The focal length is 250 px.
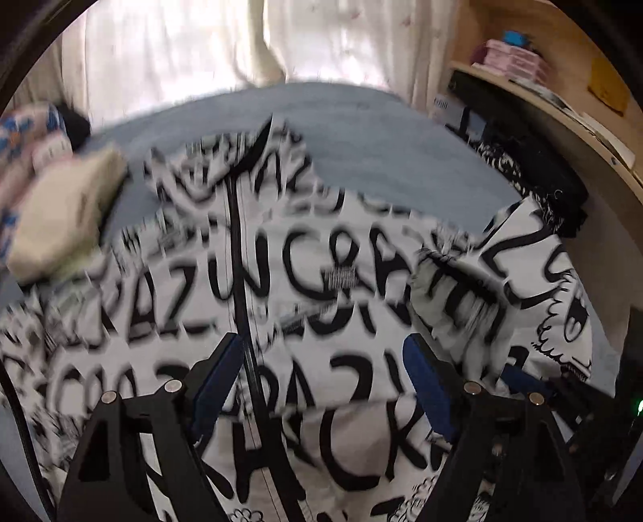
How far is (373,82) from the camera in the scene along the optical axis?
949 millimetres

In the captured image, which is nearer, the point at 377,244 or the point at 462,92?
the point at 377,244

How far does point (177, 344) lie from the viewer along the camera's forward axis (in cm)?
22.8

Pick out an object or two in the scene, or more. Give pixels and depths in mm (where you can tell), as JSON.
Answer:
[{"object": "dark black-and-white garment", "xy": [534, 169]}, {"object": "large white garment", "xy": [322, 249], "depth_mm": 309}, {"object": "wooden shelf", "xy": [546, 103]}, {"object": "blue bedsheet", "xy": [381, 141], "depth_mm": 514}]

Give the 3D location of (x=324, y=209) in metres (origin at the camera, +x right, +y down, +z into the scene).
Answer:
(0.005, -0.092, 0.345)

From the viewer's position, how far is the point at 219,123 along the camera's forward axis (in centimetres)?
55.1

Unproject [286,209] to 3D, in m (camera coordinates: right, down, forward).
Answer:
(-0.048, -0.091, 0.340)

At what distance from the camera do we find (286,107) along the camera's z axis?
2.050ft

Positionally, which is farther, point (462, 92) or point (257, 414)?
point (462, 92)

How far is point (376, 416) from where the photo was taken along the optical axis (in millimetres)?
192

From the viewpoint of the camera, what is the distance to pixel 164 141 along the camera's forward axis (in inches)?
19.89

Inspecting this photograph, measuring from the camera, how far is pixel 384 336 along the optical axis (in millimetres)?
249

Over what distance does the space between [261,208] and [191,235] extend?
11.0 cm

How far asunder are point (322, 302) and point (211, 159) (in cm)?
37.0

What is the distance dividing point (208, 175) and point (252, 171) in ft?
0.276

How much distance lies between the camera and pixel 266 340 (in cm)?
24.2

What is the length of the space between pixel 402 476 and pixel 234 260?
0.992 ft
